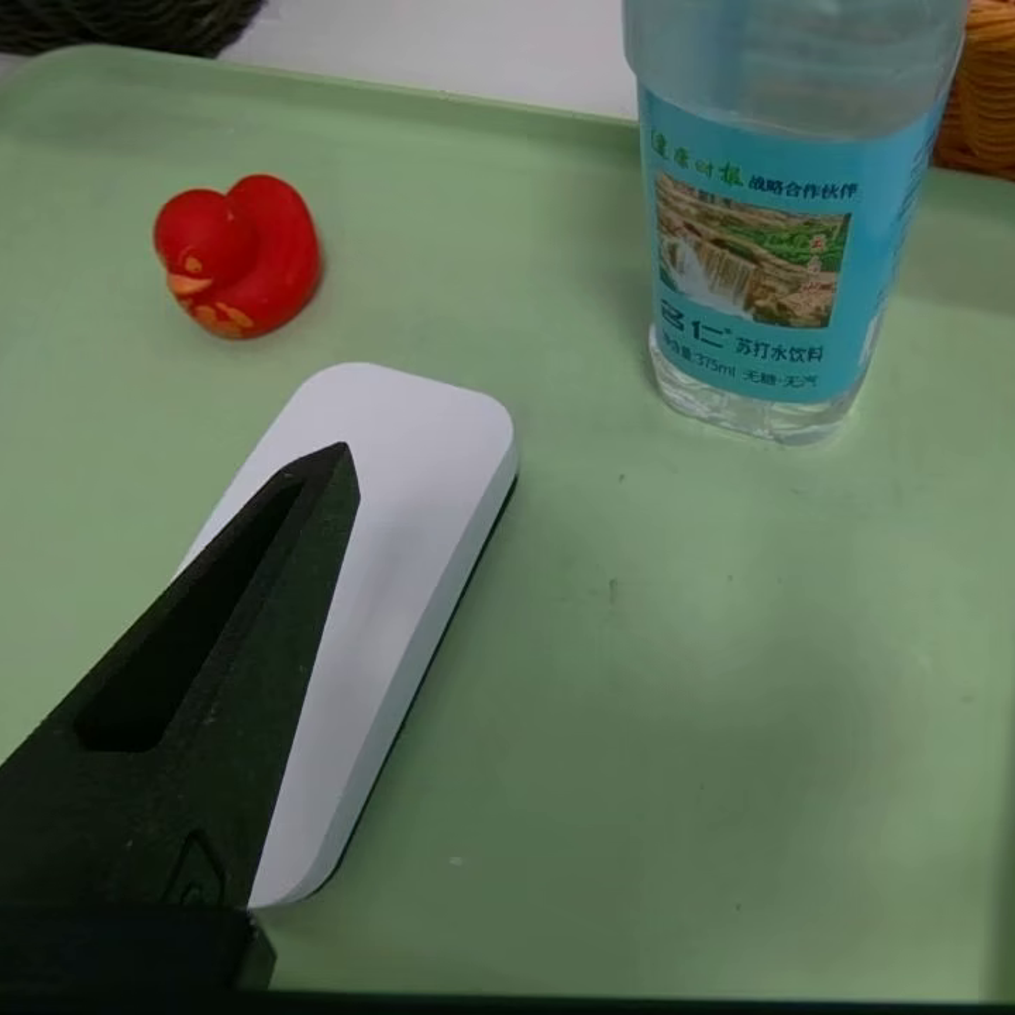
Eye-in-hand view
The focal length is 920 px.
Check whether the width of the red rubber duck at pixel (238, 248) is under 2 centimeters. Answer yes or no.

No.

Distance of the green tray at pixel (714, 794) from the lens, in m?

Its depth is about 0.212 meters.

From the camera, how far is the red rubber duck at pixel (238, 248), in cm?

25.7 centimeters, roughly.

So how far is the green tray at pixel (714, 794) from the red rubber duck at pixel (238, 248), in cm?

I get 19.6 centimeters.

